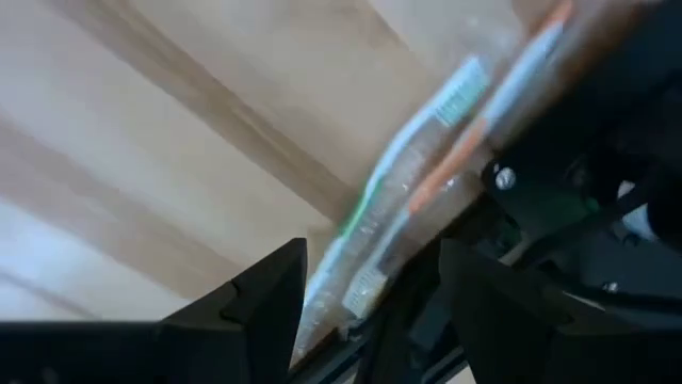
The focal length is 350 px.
the orange toothbrush at <448, 166> left/right from fingers = right by 4cm
TCP approach distance the orange toothbrush at <448, 166> = 7cm
